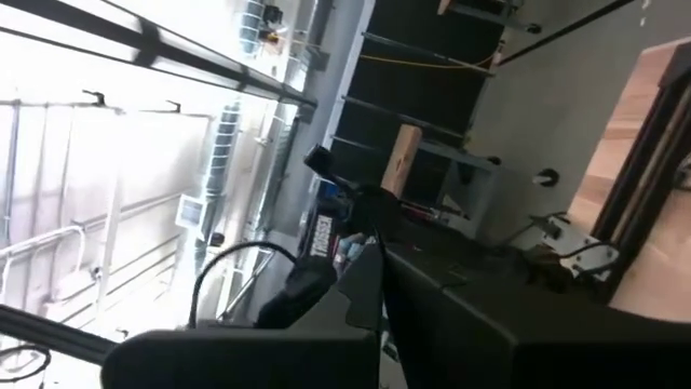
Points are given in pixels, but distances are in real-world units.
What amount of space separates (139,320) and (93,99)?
8.054ft

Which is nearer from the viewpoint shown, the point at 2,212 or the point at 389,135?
the point at 2,212

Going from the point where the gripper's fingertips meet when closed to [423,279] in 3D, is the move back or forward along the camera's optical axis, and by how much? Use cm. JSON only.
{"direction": "back", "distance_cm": 4.0}

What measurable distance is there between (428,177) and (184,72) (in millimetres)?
2381

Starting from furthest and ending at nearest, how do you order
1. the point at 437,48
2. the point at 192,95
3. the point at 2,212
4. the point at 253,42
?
the point at 437,48 > the point at 253,42 > the point at 192,95 > the point at 2,212

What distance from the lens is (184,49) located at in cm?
189.8

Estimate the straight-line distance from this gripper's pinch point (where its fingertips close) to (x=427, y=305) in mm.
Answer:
42

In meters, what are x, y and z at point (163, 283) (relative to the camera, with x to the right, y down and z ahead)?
(-2.158, 1.019, 4.092)

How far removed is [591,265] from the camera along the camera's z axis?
20.57 inches

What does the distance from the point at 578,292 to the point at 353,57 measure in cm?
443.3

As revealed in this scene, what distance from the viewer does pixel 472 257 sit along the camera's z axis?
1.739 ft

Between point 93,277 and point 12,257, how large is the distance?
0.828 metres

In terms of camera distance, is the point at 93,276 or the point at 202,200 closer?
the point at 93,276

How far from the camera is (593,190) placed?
2.002 feet

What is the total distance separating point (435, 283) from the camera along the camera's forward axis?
64 millimetres

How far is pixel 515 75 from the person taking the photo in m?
3.544

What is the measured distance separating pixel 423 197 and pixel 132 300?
3.228m

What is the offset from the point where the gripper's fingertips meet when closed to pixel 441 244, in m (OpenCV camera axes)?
(0.136, 0.056, 0.435)

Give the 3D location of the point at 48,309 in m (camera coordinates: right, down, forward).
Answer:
(-2.311, 0.869, 2.676)

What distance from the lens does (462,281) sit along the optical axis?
0.065 metres

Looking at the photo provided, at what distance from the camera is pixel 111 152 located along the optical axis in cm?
281.4

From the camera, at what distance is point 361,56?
14.695ft

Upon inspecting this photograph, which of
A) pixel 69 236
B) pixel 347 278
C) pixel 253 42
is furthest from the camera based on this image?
pixel 253 42

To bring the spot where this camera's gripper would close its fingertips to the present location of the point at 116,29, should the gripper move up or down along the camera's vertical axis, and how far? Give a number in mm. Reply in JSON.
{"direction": "up", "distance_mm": 705}

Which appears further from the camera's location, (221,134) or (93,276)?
(221,134)

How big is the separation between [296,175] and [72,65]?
298.1 centimetres

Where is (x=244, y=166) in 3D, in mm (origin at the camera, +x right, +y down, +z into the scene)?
(-1366, -402, 4670)
